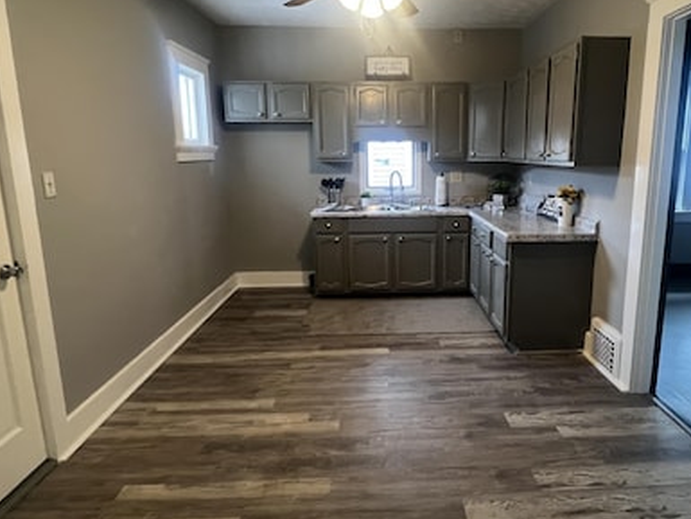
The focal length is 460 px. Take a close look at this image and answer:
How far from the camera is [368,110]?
4527 mm

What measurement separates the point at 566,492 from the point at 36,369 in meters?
2.48

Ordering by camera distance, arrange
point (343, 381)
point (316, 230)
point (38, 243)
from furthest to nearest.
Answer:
1. point (316, 230)
2. point (343, 381)
3. point (38, 243)

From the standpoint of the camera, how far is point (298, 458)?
2.29 metres

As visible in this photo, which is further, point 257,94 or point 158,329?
point 257,94

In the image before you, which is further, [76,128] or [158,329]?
[158,329]

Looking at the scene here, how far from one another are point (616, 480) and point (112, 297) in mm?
2860

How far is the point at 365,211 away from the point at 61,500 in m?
3.19

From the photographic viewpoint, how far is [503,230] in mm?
3222

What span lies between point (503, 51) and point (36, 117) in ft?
13.4

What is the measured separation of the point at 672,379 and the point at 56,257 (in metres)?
3.60

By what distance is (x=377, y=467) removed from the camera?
2178 millimetres

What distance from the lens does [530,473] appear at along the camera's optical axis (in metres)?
2.04

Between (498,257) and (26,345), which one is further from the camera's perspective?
(498,257)

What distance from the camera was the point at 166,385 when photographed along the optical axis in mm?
3116

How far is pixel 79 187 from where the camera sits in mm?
2602

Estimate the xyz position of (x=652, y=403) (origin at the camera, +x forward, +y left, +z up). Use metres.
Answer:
(2.49, -1.81, -0.84)

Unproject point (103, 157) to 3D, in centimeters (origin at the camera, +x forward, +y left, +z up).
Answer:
(279, 136, 60)

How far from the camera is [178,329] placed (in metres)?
3.76

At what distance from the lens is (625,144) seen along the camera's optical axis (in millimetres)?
2585

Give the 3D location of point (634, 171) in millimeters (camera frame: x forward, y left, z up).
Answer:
(2473, -1720, 523)

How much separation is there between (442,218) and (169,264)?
8.01 ft

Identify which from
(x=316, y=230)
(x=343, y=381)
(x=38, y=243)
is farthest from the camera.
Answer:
(x=316, y=230)
